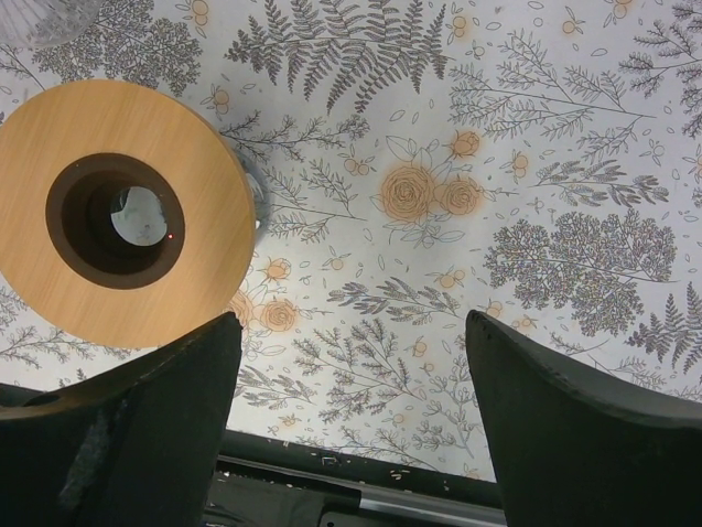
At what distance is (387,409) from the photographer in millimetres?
374

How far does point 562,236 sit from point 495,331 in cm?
25.9

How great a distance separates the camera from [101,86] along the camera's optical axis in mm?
179

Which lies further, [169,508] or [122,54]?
[122,54]

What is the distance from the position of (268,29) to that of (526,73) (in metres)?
0.19

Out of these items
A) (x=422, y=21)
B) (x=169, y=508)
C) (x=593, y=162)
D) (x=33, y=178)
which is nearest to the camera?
(x=169, y=508)

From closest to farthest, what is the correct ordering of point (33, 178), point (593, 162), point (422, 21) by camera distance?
point (33, 178) < point (422, 21) < point (593, 162)

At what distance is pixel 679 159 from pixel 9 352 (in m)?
0.56

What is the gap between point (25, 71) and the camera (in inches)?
12.20

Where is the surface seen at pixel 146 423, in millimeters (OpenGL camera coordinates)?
(-39, -31, -82)

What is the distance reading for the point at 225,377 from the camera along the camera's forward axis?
0.426 feet

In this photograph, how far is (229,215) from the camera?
192mm

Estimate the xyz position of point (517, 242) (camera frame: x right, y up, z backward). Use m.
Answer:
(0.132, 0.017, -0.341)

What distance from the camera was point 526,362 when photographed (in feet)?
0.31

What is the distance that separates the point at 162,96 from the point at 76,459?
15.8cm

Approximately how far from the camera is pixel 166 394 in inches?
3.60

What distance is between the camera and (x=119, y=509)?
74 millimetres

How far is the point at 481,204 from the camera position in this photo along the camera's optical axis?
33.4cm

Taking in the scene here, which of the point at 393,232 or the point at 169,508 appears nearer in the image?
the point at 169,508

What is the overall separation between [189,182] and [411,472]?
0.33 metres

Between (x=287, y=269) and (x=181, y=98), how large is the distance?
0.15 m

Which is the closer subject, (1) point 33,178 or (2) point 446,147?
(1) point 33,178

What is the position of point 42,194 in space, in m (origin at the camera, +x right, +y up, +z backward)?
(-0.135, 0.030, -0.189)
